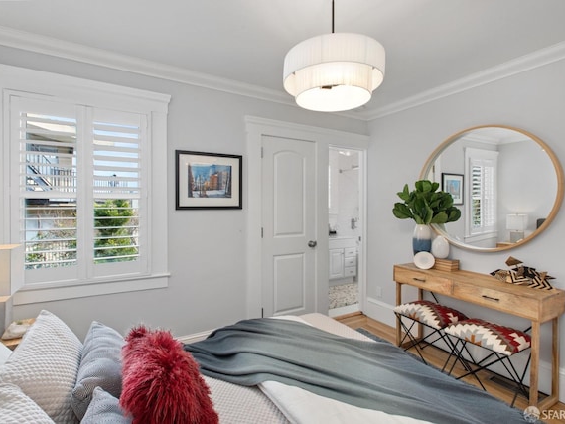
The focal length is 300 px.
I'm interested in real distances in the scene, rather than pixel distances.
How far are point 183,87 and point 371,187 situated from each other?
2.43 meters

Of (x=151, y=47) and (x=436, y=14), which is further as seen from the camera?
(x=151, y=47)

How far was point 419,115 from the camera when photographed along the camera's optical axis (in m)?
3.25

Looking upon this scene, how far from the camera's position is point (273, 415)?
1191 millimetres

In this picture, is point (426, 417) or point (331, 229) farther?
point (331, 229)

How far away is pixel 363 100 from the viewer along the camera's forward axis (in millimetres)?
1692

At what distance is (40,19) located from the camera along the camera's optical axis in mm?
1869

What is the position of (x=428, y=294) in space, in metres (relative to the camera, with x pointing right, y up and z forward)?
(1.49, -0.85, 3.16)

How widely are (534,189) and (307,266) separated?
2122mm

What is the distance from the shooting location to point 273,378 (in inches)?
52.7

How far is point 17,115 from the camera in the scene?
6.78ft

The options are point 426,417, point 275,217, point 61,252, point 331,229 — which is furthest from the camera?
point 331,229

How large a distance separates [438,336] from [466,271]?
73 centimetres

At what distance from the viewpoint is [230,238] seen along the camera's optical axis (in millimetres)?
2950

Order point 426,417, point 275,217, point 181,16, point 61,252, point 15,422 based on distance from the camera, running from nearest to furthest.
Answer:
1. point 15,422
2. point 426,417
3. point 181,16
4. point 61,252
5. point 275,217

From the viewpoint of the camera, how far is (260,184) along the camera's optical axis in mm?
3094

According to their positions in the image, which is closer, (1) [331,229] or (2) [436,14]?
(2) [436,14]

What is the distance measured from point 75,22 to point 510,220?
138 inches

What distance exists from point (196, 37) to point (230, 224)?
160 centimetres

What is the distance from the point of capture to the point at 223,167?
2.88m

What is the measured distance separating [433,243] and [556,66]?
1613 mm

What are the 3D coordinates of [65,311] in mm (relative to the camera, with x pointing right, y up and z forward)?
(-1654, -753, 2242)

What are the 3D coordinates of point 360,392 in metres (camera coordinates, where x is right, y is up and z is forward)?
(0.32, -0.74, 1.25)
